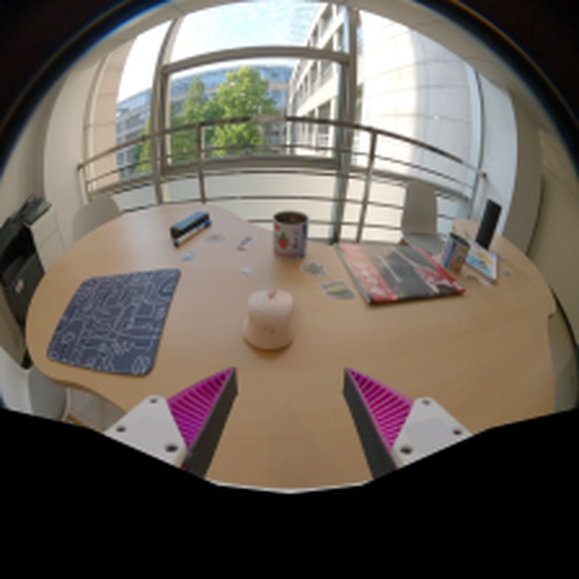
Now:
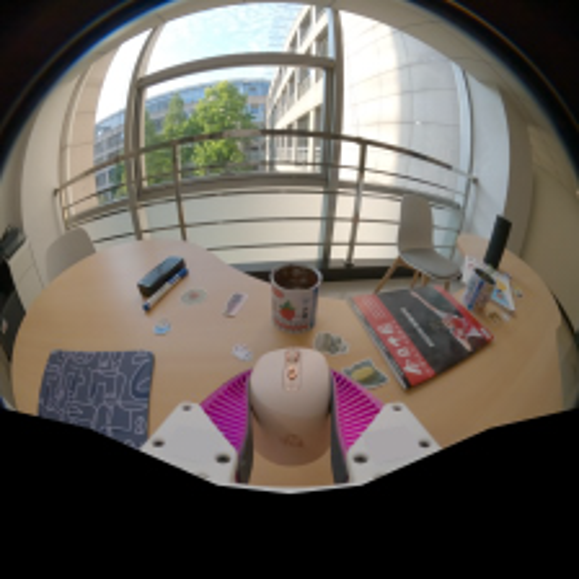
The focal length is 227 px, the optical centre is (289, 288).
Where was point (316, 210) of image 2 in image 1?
[329, 191]
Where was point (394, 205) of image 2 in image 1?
[400, 191]
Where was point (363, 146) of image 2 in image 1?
[373, 135]
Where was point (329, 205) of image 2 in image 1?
[341, 187]
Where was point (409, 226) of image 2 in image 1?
[413, 210]
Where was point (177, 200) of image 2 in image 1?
[199, 176]
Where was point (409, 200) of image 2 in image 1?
[414, 187]
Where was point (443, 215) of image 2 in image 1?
[452, 206]
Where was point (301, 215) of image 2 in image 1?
[314, 196]
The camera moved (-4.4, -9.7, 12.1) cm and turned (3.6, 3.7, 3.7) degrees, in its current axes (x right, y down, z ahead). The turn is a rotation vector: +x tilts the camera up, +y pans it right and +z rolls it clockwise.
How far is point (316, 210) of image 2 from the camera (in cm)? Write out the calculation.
Same point in image 1: (329, 191)
Lens distortion: too large to triangulate
Depth by eye ≈ 168.2 cm
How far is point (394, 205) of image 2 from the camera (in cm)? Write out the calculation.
Same point in image 1: (400, 191)
Lens distortion: too large to triangulate
Depth by eye ≈ 165.9 cm
